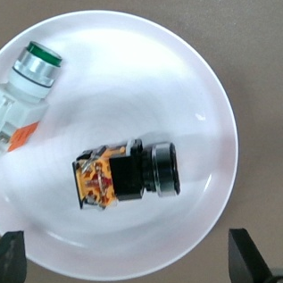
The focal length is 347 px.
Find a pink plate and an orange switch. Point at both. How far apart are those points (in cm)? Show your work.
Pink plate: pixel (156, 73), depth ≈ 23.5 cm
Orange switch: pixel (126, 175), depth ≈ 22.0 cm
Difference across the image ≈ 6.9 cm
Depth difference = 23.5 - 22.0 = 1.5 cm
Total distance = √(difference across the image² + depth difference²) = √(6.9² + 1.5²) = 7.1 cm
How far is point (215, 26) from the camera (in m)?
0.23
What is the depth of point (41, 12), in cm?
23.7
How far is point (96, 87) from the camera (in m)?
0.24
